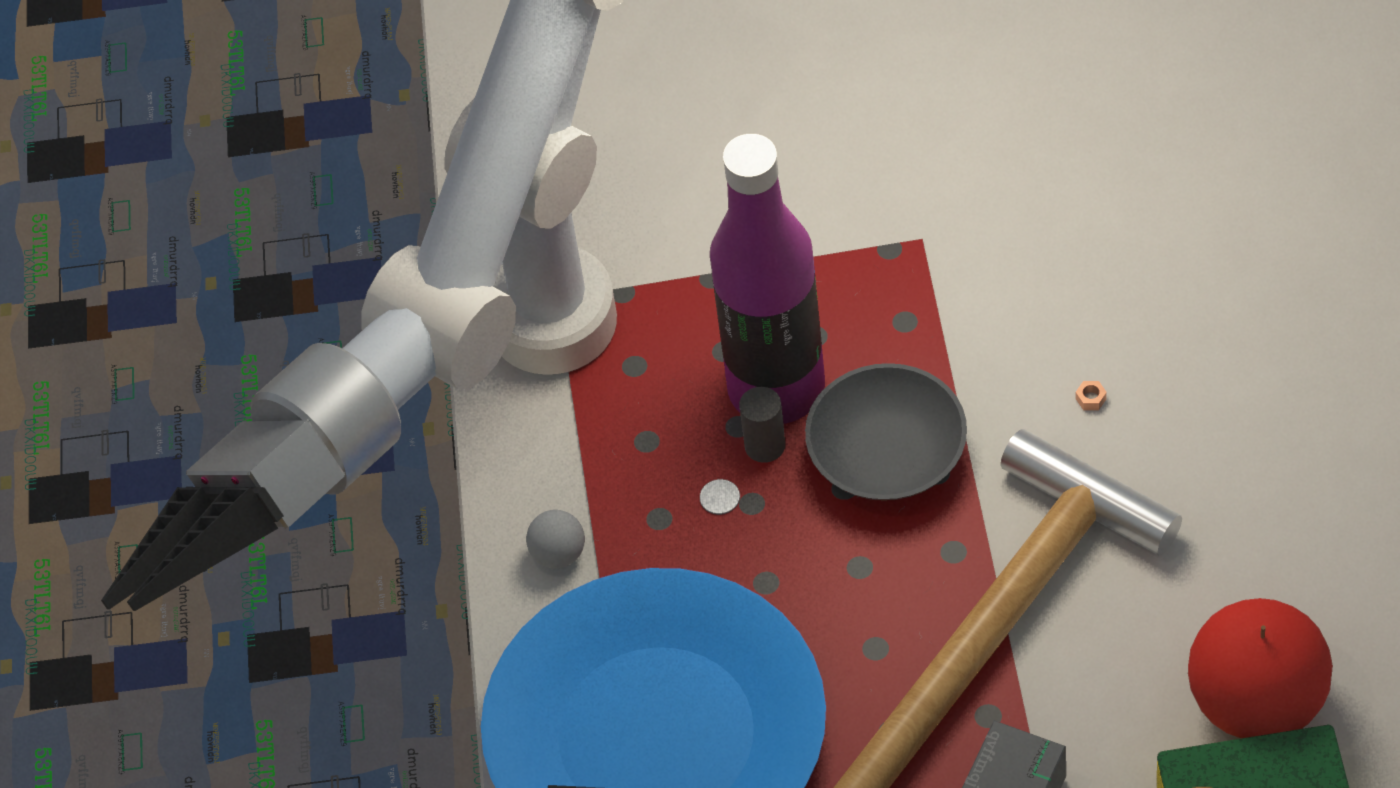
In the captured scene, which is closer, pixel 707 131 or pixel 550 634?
pixel 550 634

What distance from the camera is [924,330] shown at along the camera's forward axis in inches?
95.14

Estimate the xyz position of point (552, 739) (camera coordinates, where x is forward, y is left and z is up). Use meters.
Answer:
(2.273, 0.085, -0.199)

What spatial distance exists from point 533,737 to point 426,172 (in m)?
1.420

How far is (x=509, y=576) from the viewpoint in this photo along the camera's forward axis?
7.692 feet

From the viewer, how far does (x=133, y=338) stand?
11.634ft

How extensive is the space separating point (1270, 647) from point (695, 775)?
0.335 meters

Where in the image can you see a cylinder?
[762, 424]

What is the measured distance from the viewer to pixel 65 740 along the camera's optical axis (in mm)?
3321

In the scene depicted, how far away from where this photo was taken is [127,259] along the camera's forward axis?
3.596m

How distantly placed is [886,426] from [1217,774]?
318mm

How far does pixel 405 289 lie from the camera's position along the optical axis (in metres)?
2.245

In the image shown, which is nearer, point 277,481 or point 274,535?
point 277,481

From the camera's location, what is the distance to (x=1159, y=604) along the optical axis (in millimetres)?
2299

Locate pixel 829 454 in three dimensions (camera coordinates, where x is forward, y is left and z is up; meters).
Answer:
(2.359, -0.077, -0.036)

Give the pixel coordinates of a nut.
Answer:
(1091,388)

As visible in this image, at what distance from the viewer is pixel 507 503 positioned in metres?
2.373

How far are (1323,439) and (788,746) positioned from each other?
0.380 meters

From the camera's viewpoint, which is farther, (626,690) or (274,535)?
(274,535)
